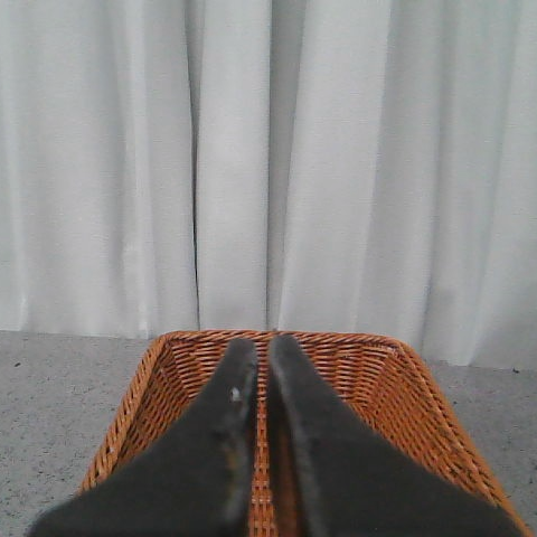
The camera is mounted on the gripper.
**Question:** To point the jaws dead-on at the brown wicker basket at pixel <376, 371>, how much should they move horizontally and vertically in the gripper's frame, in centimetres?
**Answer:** The alignment correction needed for the brown wicker basket at pixel <376, 371> in gripper coordinates is 11.3 cm right and 22.2 cm down.

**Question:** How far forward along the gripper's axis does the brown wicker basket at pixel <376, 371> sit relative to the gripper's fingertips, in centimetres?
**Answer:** Ignoring sideways offset, the brown wicker basket at pixel <376, 371> is ahead of the fingertips along the approach axis by 34.7 cm.

